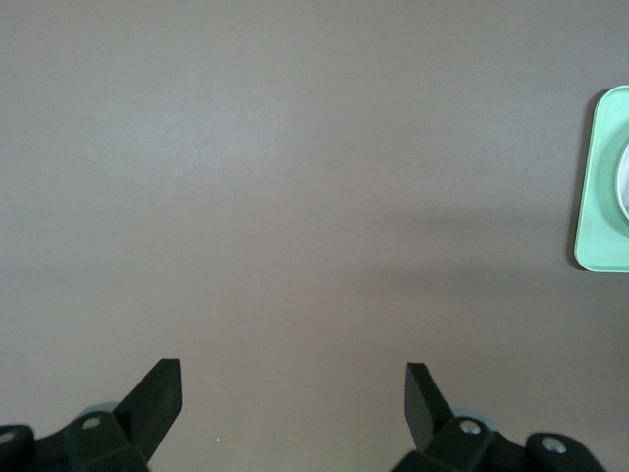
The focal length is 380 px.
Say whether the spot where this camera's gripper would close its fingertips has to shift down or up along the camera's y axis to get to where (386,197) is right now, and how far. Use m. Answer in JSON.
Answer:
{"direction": "up", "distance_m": 0.127}

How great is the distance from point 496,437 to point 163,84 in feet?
1.955

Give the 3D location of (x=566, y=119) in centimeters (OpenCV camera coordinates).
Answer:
(35.9, -17.4, 54.4)

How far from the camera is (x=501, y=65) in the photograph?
0.534 metres

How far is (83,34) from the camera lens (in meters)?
0.544

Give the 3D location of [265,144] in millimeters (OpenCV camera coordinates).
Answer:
(-76, -142, 562)

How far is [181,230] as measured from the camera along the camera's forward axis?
588 millimetres

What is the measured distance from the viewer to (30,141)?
57.2 centimetres

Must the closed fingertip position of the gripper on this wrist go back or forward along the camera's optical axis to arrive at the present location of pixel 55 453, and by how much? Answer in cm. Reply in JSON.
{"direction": "back", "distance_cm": 6.3}

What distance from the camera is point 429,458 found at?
0.292 feet

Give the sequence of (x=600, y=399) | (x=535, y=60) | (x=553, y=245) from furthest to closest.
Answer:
(x=600, y=399)
(x=553, y=245)
(x=535, y=60)

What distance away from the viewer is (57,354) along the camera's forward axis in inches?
24.76

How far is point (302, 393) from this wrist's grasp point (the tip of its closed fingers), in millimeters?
500

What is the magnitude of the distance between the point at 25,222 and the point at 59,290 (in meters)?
0.118

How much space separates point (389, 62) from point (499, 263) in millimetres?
340

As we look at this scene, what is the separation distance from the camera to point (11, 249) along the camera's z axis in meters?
0.601

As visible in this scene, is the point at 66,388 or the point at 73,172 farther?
the point at 66,388

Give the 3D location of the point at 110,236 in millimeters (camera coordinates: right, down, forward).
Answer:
(-324, -6, 593)

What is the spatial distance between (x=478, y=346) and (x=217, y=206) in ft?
1.521

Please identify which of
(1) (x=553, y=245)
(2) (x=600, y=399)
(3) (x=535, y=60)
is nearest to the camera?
(3) (x=535, y=60)

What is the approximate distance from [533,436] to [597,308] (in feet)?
2.027

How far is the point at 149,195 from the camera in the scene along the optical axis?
58.0 cm

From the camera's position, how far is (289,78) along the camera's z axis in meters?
0.546

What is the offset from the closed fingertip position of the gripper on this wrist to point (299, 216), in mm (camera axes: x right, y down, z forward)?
(-17, -98, 414)

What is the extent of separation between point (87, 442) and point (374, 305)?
20.59 inches

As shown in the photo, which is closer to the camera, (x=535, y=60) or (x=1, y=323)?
(x=535, y=60)
